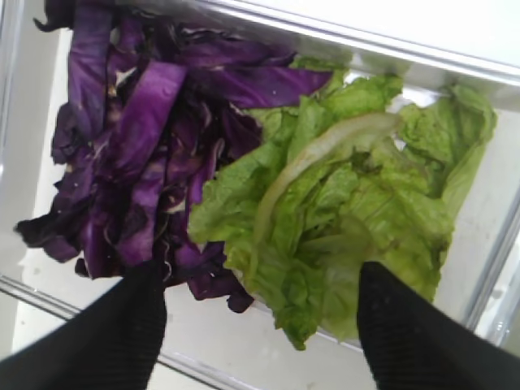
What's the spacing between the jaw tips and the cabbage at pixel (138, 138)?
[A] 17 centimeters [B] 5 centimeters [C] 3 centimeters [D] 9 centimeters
[D]
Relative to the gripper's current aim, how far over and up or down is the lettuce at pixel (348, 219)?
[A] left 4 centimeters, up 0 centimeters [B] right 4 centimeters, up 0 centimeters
[B]
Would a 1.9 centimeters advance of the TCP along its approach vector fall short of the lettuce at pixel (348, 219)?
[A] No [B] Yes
[B]
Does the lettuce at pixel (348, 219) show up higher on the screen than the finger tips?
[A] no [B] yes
[B]
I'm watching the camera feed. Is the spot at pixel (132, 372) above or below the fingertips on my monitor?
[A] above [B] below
[B]
